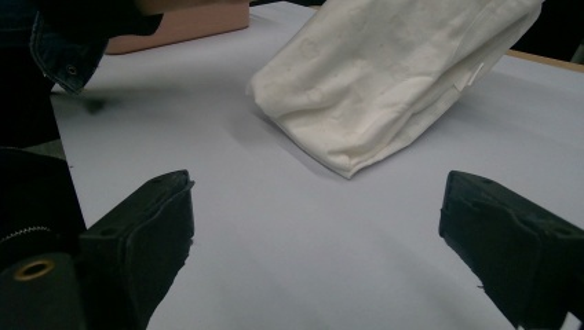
Q: Say which is more distant from the camera: point (152, 74) or point (338, 250).
A) point (338, 250)
B) point (152, 74)
A: B)
Q: Could you check which is nearer to the camera, point (116, 68) or point (440, 204)?
A) point (116, 68)
B) point (440, 204)
A: B)
Q: In this picture, how far from the camera is point (559, 79)?
A) 592 mm
B) 339 mm
A: B)
Q: distance camera point (176, 281)
A) 86 mm
B) 24 mm
C) 46 mm
D) 161 mm
A: D)
Q: If you measured straight from point (338, 250) to point (504, 95) with a ruler, what would you get?
A) 158 mm
B) 275 mm
A: B)
Q: Find the depth of point (504, 95).
A) 315 mm
B) 538 mm
A: A)
Q: Please give distance of point (176, 281) from point (559, 79).
A) 440 mm
B) 672 mm
A: A)
